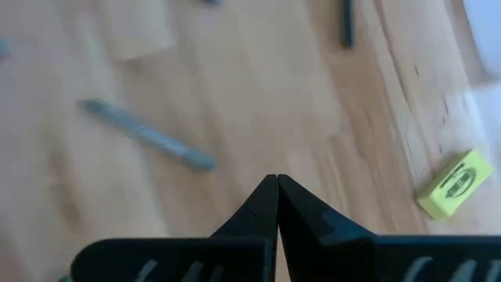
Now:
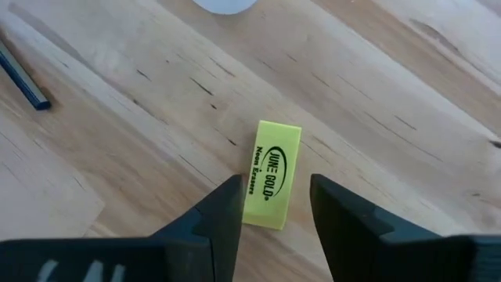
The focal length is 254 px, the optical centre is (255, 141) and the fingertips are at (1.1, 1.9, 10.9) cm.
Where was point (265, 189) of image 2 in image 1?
[449, 190]
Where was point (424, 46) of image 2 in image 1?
out of view
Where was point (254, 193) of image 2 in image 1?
[442, 188]
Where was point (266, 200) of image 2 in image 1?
[446, 197]
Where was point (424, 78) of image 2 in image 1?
out of view
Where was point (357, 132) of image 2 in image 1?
out of view
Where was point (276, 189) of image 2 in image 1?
[456, 194]
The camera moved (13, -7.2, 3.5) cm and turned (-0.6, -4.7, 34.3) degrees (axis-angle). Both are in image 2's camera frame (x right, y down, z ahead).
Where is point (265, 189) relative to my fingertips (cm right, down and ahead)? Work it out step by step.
Match in image 1: (449, 190)
Lens distortion: small
Without the rotation = (449, 190) rotated by (0.6, 4.7, -34.3) degrees = (476, 58)
Parallax in x = 476 - 265 = 211 px
Pixels from centre = 476 - 255 = 221 px
Depth = (focal length × move right - pixels from centre × move ahead) / parallax = (254 × 13 - 221 × 3.5) / 211 = (3302 - 773.5) / 211 = 2528.5 / 211 = 12.0 cm
Right of the camera = (x - centre x) × depth / focal length = (265 - 255) × 12.0 / 254 = 0.5 cm
Down from the camera = (y - centre y) × depth / focal length = (189 - 141) × 12.0 / 254 = 2.3 cm
Offset = (right, down, depth) - fingertips = (0.5, 2.3, 12.0) - (1.1, 1.9, 10.9) = (-0.6, 0.4, 1.1) cm
Is that point where the fingertips would close? maybe
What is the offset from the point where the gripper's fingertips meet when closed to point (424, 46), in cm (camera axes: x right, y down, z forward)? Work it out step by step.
Match in image 1: out of view, so can't triangulate
Estimated depth ≈ 11.9 cm
Right of the camera = (x - centre x) × depth / focal length = (424 - 255) × 11.9 / 254 = 7.9 cm
Down from the camera = (y - centre y) × depth / focal length = (46 - 141) × 11.9 / 254 = -4.5 cm
Offset = (right, down, depth) - fingertips = (7.9, -4.5, 11.9) - (1.1, 1.9, 10.9) = (6.8, -6.4, 1.0) cm
Is that point where the fingertips would close? no
